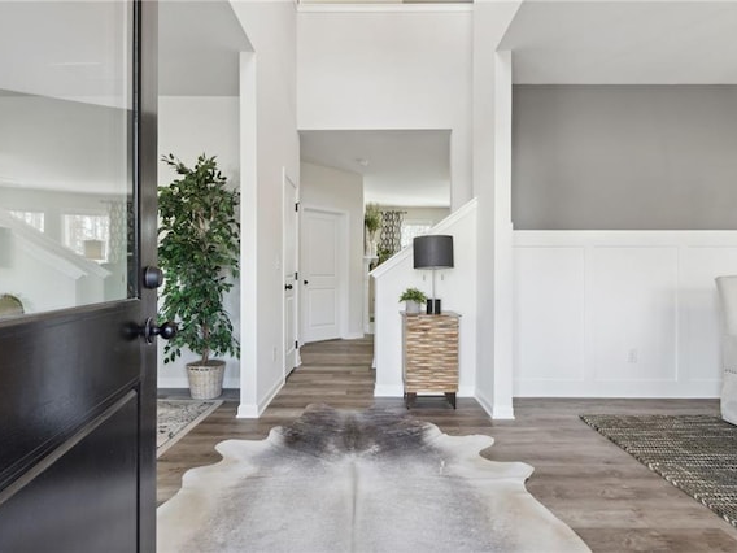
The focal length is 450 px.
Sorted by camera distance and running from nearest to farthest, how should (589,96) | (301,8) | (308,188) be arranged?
1. (589,96)
2. (301,8)
3. (308,188)

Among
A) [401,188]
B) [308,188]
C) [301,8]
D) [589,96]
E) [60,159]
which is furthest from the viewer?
[401,188]

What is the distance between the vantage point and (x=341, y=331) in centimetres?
722

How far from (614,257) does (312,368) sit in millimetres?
3157

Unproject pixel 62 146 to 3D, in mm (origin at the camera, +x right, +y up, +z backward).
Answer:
(-511, 218, -760)

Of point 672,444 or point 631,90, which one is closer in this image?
point 672,444

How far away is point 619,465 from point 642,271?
196 cm

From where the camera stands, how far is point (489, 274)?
341 cm

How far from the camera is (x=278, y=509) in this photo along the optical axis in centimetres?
191

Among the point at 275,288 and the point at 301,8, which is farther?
the point at 301,8

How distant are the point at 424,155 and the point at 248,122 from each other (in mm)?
2974

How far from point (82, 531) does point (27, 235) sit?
477 millimetres

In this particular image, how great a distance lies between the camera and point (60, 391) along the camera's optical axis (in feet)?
2.23

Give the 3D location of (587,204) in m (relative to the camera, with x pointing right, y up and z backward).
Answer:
(1.88, 0.62, -3.82)

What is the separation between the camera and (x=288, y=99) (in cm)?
436

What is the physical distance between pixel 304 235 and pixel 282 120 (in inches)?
104

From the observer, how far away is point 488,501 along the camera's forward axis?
1968 millimetres

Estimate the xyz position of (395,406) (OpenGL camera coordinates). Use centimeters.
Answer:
(21, -101, -349)

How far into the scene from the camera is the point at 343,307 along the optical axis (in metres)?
7.23

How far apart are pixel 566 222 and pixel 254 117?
8.75ft

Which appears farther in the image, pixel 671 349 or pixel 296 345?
pixel 296 345

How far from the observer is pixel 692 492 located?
2069mm

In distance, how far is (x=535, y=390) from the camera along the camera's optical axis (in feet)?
12.3
